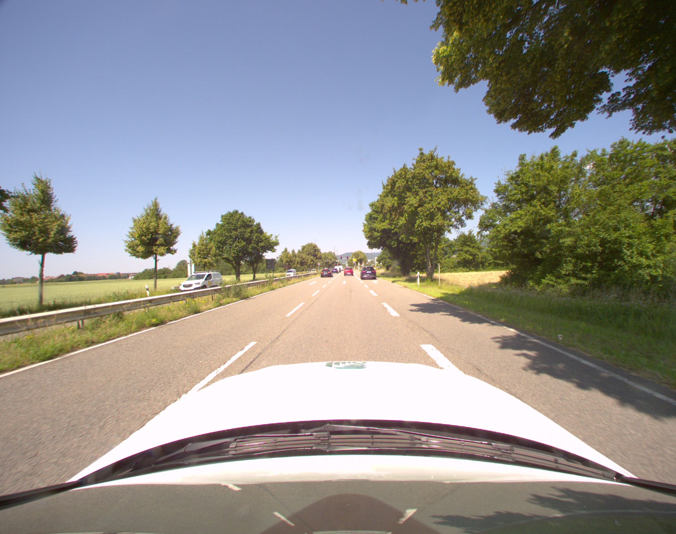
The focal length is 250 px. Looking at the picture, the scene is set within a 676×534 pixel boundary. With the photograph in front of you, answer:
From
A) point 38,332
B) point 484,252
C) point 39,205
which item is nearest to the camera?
point 38,332

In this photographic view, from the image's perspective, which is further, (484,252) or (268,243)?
(484,252)

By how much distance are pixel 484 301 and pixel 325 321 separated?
7.32 m

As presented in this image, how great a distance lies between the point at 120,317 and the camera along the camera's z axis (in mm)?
7487

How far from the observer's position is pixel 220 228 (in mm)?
45137

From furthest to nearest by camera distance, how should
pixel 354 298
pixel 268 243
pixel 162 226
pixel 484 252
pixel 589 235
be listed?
pixel 484 252
pixel 268 243
pixel 162 226
pixel 589 235
pixel 354 298

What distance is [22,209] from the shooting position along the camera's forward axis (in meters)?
16.9

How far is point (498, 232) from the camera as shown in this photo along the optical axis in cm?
2232

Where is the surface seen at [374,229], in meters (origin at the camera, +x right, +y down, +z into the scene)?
(3.98, -4.52, 32.19)

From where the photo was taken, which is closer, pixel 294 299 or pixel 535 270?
pixel 294 299

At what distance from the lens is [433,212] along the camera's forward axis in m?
17.6

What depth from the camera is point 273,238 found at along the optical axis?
54.5m

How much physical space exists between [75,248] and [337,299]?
21.2 m

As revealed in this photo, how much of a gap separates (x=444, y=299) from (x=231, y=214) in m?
43.3

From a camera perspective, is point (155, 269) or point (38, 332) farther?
point (155, 269)

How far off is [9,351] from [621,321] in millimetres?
11970

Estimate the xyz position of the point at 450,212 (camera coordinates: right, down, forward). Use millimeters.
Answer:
(7637, -3724, 17977)

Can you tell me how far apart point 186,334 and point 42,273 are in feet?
69.8

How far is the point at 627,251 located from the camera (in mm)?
12470

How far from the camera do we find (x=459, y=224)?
732 inches

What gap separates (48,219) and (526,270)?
34139mm

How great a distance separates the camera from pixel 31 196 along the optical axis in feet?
57.3

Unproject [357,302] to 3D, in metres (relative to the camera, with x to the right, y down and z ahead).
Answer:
(0.64, 1.60, 11.15)
